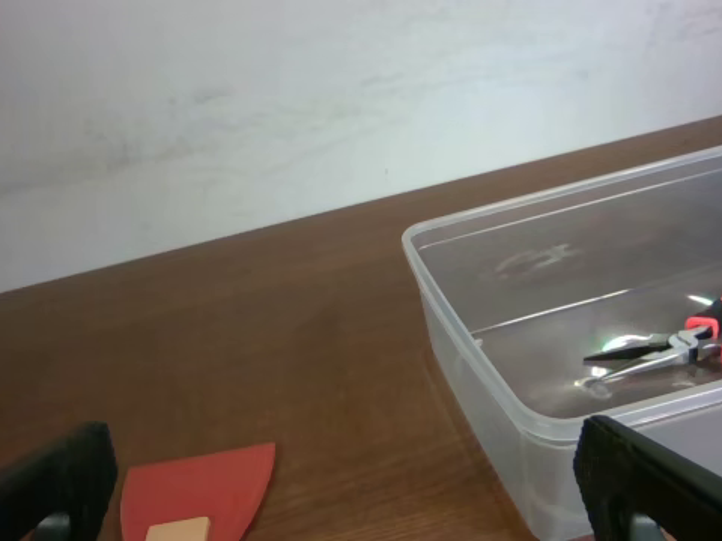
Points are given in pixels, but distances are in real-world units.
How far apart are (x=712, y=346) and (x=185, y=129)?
0.528 meters

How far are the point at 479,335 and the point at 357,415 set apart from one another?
11.3 centimetres

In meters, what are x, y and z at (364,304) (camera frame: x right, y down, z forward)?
(0.003, 0.030, 0.437)

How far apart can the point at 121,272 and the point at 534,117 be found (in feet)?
1.810

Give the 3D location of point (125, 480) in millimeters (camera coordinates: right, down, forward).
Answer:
(-149, 132, 302)

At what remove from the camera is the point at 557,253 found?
1.162 feet

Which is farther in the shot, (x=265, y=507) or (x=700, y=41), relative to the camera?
(x=700, y=41)

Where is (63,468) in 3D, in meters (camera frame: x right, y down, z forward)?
(-0.048, 0.032, 0.077)

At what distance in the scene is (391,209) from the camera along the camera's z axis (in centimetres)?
59.9

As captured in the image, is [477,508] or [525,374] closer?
[477,508]

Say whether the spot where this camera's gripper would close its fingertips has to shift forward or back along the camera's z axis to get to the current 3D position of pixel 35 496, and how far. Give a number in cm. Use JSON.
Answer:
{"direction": "back", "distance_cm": 2.5}

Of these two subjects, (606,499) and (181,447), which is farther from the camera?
(181,447)

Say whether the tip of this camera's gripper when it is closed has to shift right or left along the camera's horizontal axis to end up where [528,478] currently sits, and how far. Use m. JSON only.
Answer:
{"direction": "right", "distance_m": 0.077}

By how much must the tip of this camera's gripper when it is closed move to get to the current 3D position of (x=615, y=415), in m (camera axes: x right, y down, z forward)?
(0.097, 0.019, 0.085)

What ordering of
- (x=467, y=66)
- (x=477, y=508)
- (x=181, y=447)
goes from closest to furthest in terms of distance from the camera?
(x=477, y=508) < (x=181, y=447) < (x=467, y=66)

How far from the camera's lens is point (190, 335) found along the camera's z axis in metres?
0.442

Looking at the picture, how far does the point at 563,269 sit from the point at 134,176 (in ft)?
1.544

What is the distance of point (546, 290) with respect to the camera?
368 millimetres

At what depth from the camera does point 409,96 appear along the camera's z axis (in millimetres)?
587

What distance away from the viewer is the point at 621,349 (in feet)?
1.094

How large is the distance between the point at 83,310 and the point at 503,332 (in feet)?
1.419

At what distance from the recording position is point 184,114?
0.543 metres

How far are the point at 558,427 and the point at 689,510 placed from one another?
0.405 feet

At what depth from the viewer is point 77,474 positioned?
0.081m

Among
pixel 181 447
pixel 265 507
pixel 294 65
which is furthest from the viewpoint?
pixel 294 65

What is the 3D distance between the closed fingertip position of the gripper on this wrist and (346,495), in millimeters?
205

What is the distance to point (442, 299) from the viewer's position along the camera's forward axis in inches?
10.24
